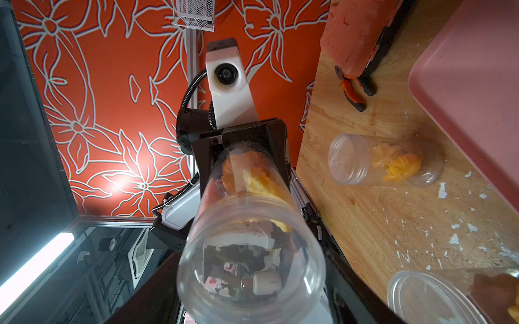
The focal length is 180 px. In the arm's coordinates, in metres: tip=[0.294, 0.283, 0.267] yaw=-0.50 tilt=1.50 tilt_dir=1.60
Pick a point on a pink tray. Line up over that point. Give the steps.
Pink tray: at (463, 77)
Going straight down, the gripper lands: right of the picture
Offset right in the picture: about 0.011 m, ignoring height (the point only appears left of the landing spot because of the viewpoint)
Offset up in the picture: about 0.184 m
Picture right, in the arm's axes = (cos(yaw), sin(yaw)) = (cos(-0.50), sin(-0.50)) = (0.878, -0.479)
Picture up, in the arm's axes = (-sin(yaw), cos(yaw)) = (0.479, 0.878)
Move = offset right * picture right + offset up * picture up = 0.011 * (0.878, -0.479) + 0.184 * (0.479, 0.878) = (0.098, 0.156) m
Target = tip + move = (0.294, 0.283) + (0.098, 0.156) = (0.392, 0.439) m
Distance to move = sqrt(0.098^2 + 0.156^2) = 0.184 m
Lined up to begin with (within 0.02 m)? 0.184 >= 0.02, so no
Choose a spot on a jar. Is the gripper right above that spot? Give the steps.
Jar: at (366, 160)
Going straight down, the gripper lands: right of the picture
Offset right in the picture: about -0.057 m
Offset up in the picture: about 0.109 m
Picture right, in the arm's axes = (cos(yaw), sin(yaw)) = (cos(-0.50), sin(-0.50)) = (0.878, -0.479)
Picture up, in the arm's axes = (-sin(yaw), cos(yaw)) = (0.479, 0.878)
Move = offset right * picture right + offset up * picture up = -0.057 * (0.878, -0.479) + 0.109 * (0.479, 0.878) = (0.002, 0.123) m
Target = tip + move = (0.294, 0.283) + (0.002, 0.123) = (0.296, 0.406) m
Distance to move = sqrt(0.002^2 + 0.123^2) = 0.123 m
Lined up (within 0.02 m)? 0.123 >= 0.02, so no
